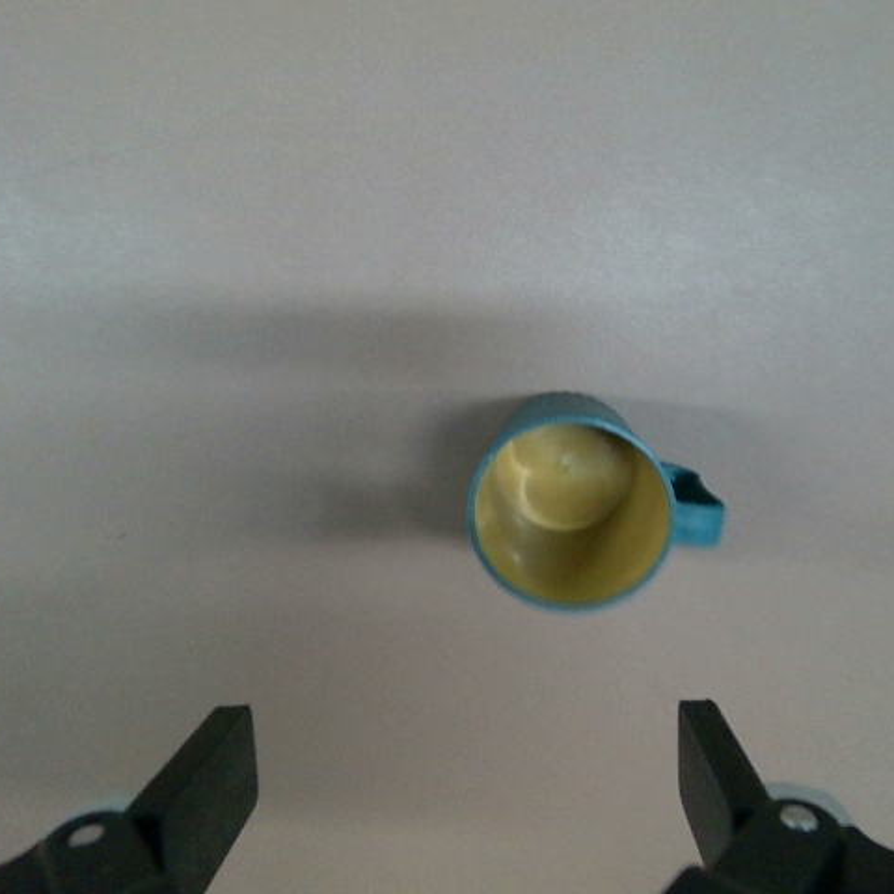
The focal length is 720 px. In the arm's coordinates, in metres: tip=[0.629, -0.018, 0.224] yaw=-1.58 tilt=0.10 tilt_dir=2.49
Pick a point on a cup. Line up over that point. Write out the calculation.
Cup: at (576, 513)
Spot straight below the gripper: (516, 483)
Gap right in the image ≈ 0.031 m
Gap up in the image ≈ -0.017 m
Image right, in the arm's axes = (cos(yaw), sin(yaw)) = (cos(-1.58), sin(-1.58)) = (-0.009, -1.000)
Image up, in the arm's axes = (-sin(yaw), cos(yaw)) = (1.000, -0.009)
Move = gap right * image right + gap up * image up = 0.031 * (-0.009, -1.000) + (-0.017) * (1.000, -0.009) = (-0.017, -0.031) m
New position = tip + move = (0.629, -0.018) + (-0.017, -0.031) = (0.612, -0.049) m
Distance to move = sqrt((-0.017)^2 + (-0.031)^2) = 0.035 m
Lined up before moving (within 0.02 m)? 0.035 >= 0.02, so no
